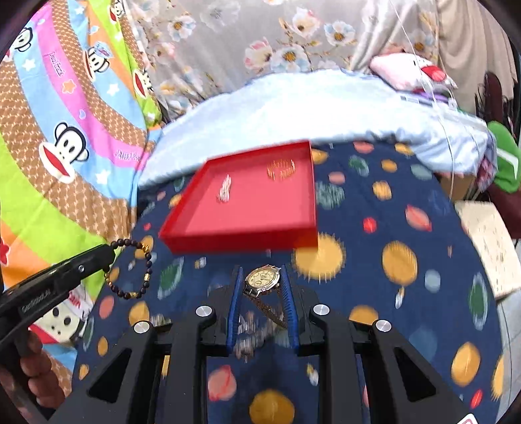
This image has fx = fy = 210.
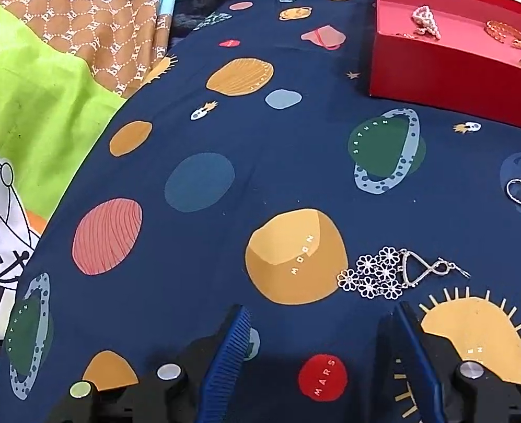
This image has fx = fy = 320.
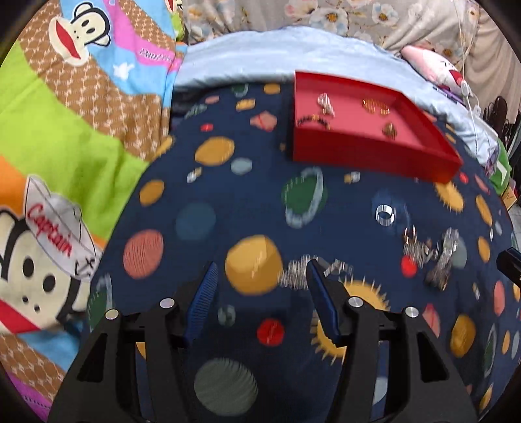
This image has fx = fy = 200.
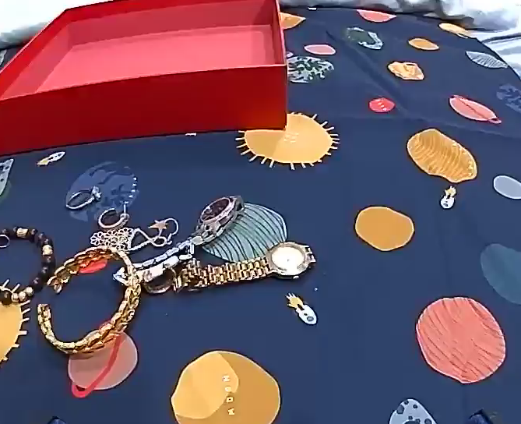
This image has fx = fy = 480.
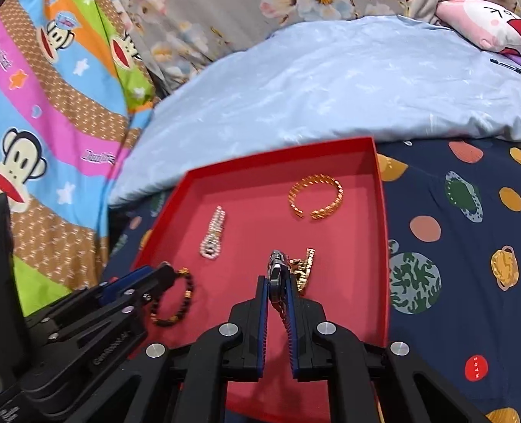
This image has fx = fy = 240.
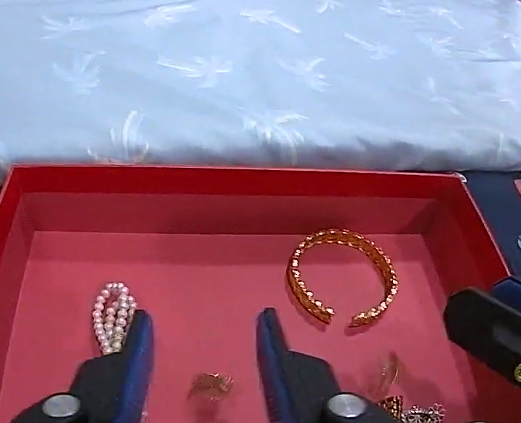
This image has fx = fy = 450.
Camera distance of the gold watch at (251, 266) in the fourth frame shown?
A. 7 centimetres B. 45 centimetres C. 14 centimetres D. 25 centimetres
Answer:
D. 25 centimetres
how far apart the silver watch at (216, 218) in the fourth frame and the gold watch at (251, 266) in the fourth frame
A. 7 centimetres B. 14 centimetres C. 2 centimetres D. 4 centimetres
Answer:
D. 4 centimetres
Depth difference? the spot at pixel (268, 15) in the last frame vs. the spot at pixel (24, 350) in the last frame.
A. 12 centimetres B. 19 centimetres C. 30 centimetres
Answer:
B. 19 centimetres
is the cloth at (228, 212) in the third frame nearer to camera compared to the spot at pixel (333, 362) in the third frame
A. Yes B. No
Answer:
B. No
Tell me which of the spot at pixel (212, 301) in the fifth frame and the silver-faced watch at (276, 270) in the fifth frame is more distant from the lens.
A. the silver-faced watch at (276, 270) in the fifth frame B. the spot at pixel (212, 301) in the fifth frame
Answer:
B. the spot at pixel (212, 301) in the fifth frame
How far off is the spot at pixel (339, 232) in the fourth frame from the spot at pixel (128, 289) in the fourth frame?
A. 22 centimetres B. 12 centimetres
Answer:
B. 12 centimetres
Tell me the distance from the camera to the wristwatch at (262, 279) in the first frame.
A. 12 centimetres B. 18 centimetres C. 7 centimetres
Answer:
A. 12 centimetres
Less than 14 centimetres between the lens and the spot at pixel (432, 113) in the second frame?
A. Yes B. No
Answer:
B. No
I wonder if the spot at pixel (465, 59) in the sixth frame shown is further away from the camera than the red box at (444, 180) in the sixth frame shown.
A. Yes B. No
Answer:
A. Yes
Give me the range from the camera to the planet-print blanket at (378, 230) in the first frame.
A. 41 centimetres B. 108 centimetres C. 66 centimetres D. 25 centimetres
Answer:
D. 25 centimetres
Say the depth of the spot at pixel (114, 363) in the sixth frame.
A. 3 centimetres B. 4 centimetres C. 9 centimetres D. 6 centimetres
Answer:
C. 9 centimetres
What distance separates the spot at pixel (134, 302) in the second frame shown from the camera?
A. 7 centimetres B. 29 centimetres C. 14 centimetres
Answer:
C. 14 centimetres
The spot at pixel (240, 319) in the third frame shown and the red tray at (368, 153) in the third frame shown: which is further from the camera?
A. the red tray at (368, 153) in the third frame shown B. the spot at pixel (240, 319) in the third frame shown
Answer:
A. the red tray at (368, 153) in the third frame shown
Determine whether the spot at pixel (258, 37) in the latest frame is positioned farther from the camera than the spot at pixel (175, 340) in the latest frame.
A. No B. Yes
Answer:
B. Yes
